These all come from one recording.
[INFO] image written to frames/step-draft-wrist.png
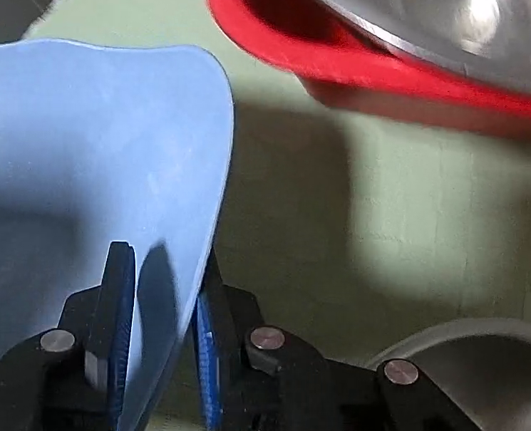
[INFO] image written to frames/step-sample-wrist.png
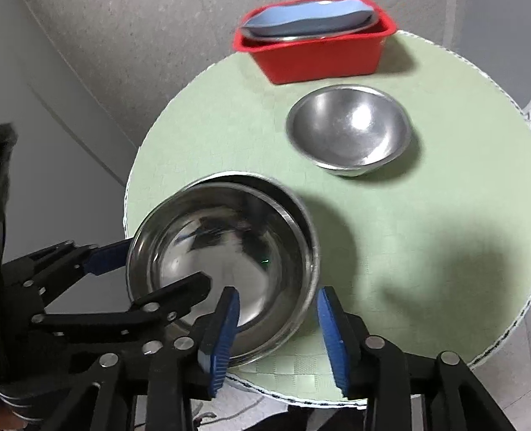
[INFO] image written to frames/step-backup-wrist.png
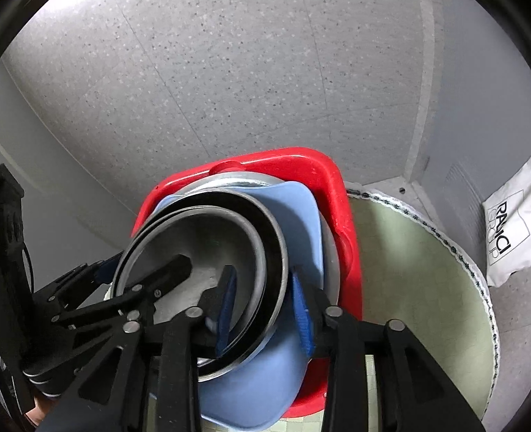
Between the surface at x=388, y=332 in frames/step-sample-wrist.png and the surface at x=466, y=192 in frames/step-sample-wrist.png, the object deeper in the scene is the surface at x=466, y=192 in frames/step-sample-wrist.png.
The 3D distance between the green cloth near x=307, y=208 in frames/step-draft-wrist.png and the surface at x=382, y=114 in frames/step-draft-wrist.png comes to 5.4 cm.
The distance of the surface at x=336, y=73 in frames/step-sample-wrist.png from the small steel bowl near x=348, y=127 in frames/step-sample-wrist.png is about 10.9 cm.
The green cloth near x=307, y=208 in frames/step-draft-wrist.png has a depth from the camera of 18.8 cm.
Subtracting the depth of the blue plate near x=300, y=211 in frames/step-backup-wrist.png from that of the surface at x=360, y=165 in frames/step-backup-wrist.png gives 93.2 cm.
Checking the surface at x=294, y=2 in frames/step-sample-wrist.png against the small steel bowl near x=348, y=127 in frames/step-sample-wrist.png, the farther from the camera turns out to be the surface at x=294, y=2 in frames/step-sample-wrist.png.
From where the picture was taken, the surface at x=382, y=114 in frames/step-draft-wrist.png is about 19.1 cm away.
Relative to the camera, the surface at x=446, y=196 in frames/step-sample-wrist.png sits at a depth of 19.4 cm.
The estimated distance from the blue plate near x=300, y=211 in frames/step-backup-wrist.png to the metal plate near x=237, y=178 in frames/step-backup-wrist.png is 7.0 cm.
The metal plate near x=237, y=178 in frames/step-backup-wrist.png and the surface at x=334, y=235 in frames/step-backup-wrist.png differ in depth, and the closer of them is the surface at x=334, y=235 in frames/step-backup-wrist.png.
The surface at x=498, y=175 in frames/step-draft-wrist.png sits 18.1 cm from the camera.
